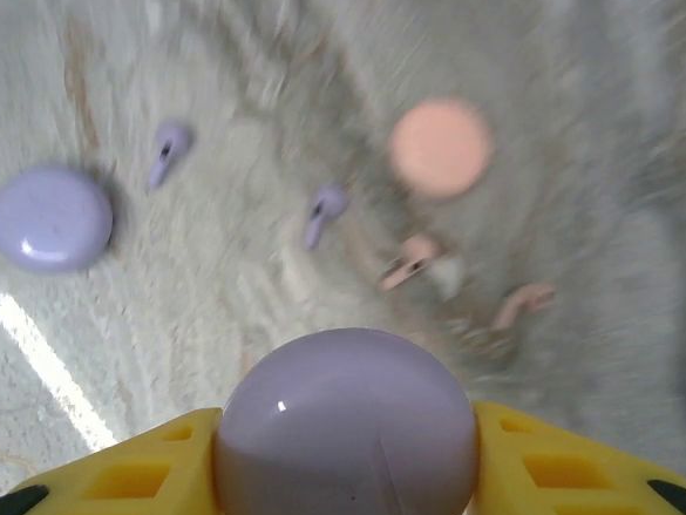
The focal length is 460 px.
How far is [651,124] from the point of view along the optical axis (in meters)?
0.263

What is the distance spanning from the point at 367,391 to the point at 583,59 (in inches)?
10.55

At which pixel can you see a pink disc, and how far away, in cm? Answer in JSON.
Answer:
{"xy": [440, 148], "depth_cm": 22.5}

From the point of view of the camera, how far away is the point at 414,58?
24.8 cm

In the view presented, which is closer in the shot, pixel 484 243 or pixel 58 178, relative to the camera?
pixel 58 178

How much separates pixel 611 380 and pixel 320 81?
22.2cm

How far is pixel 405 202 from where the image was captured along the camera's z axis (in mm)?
239

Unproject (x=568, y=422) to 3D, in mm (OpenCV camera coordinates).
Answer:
(118, 87, 239)

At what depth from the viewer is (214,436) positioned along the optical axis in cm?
8.0

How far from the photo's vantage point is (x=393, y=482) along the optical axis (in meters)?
0.073

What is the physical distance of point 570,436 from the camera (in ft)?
0.250

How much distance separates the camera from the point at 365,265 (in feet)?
0.765

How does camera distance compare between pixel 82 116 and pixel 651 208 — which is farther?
pixel 651 208

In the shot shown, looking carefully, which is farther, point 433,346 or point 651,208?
point 651,208

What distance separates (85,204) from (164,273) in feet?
0.152

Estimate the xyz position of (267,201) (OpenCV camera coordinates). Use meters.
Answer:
(-0.038, -0.028, 0.230)

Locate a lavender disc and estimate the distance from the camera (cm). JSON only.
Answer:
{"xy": [52, 219], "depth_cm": 19.8}

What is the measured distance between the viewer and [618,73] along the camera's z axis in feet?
0.866

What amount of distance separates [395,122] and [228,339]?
14.1 cm
